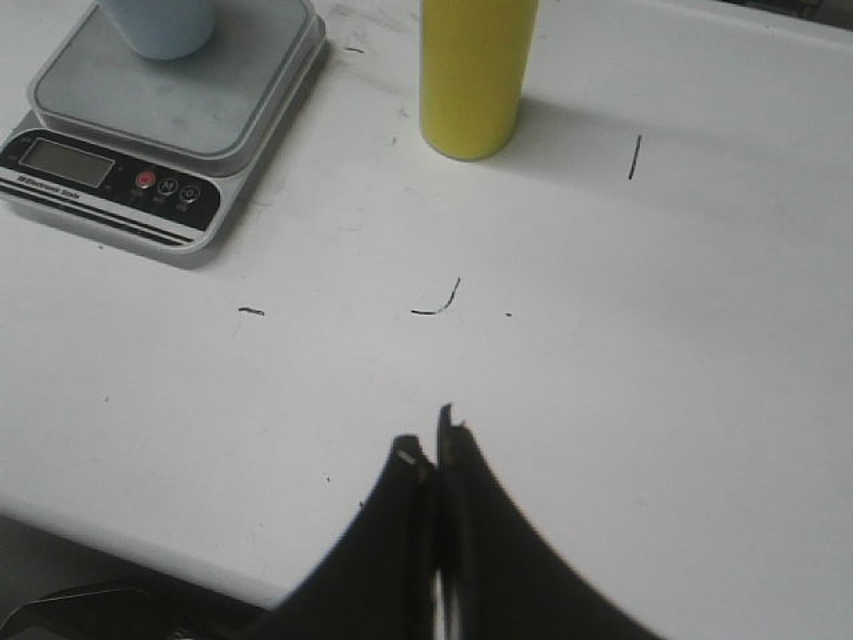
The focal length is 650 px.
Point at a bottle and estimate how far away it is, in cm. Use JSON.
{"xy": [473, 74], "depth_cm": 37.5}
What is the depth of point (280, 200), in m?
0.411
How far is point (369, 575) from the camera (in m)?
0.072
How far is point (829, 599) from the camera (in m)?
0.311
